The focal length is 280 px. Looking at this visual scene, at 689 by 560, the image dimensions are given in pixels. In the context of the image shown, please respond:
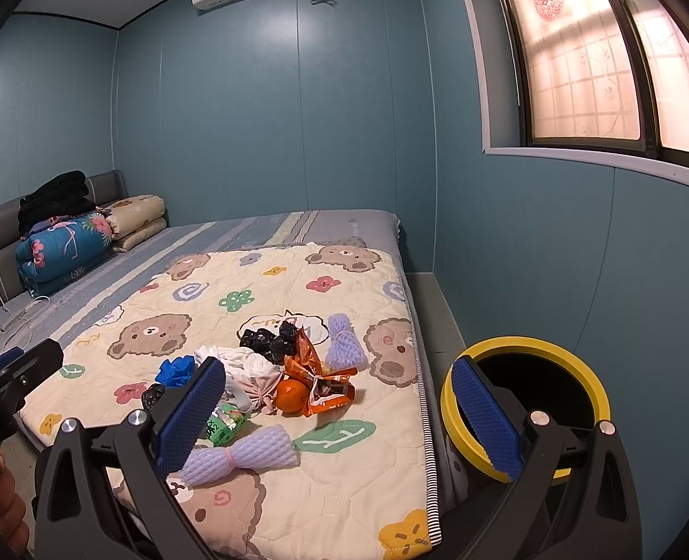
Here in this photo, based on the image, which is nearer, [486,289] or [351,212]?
[486,289]

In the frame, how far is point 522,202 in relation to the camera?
671 millimetres

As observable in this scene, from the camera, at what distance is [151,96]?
1.542 m

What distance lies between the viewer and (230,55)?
4.670ft

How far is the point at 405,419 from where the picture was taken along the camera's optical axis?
32.8cm

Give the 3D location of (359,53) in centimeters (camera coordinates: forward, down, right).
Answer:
(139.3, -147.4, 10.3)

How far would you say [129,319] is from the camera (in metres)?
0.611

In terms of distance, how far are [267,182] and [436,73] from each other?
1351 mm

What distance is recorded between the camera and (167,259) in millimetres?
1186

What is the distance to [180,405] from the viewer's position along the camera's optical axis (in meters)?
0.075

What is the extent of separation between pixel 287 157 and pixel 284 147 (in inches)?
3.08

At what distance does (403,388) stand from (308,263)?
0.528m

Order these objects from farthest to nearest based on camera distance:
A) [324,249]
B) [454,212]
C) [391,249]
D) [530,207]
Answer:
1. [454,212]
2. [391,249]
3. [324,249]
4. [530,207]

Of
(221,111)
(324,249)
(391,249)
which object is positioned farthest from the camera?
(221,111)

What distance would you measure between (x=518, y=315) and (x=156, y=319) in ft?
3.332

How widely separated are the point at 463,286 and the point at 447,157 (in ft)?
2.411

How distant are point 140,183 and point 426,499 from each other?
8.879 feet

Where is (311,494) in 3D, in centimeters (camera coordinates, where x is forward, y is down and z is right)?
(23.2, 22.7, -3.4)

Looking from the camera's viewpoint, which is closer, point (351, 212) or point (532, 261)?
point (532, 261)

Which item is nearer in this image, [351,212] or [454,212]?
[454,212]

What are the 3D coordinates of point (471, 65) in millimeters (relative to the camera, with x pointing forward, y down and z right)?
(819, -880, 531)

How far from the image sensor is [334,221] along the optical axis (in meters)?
1.544

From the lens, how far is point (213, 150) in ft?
5.720
